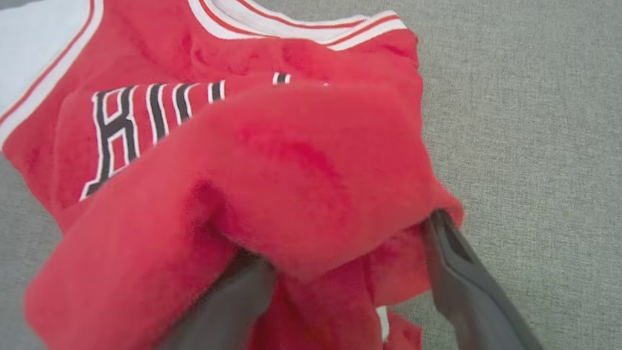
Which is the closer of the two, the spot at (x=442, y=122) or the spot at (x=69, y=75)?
the spot at (x=442, y=122)
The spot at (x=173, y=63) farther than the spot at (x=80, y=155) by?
3.7 centimeters
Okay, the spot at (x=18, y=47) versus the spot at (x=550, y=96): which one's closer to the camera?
the spot at (x=550, y=96)
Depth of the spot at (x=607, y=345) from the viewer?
14.7 centimeters
